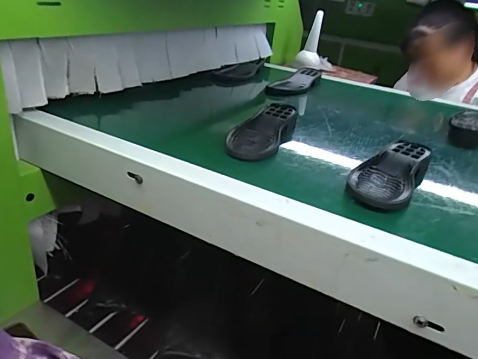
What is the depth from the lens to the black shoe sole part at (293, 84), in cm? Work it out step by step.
Edge pixels: (269, 96), (321, 70)
Actual size across the line of sight ≈ 14.6 cm
Apparent size = √((321 − 269)² + (96 − 70)²) = 58 px
Focal length ≈ 390 px
Depth = focal length × actual size / apparent size = 390 × 14.6 / 58 = 98.2 cm
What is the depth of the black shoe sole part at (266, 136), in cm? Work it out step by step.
Edge pixels: (229, 155), (296, 109)
Actual size across the line of sight ≈ 13.6 cm
Apparent size = √((296 − 229)² + (155 − 109)²) = 81 px
Depth = focal length × actual size / apparent size = 390 × 13.6 / 81 = 65.5 cm
